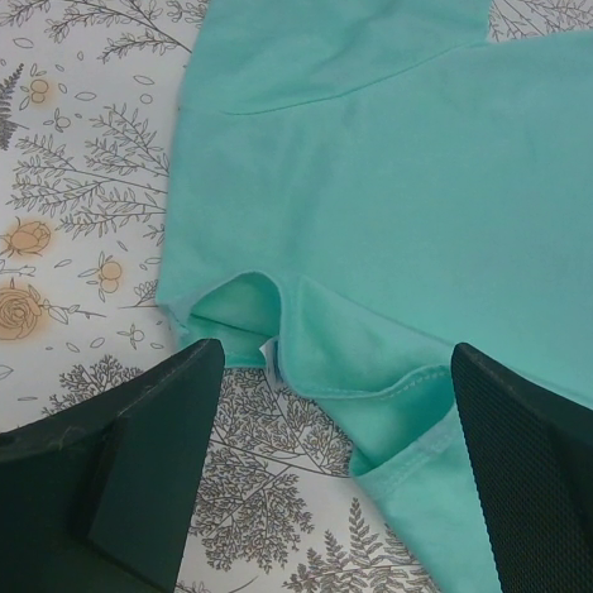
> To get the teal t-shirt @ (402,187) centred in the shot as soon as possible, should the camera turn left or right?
right
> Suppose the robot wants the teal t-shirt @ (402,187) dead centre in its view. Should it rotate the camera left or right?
right
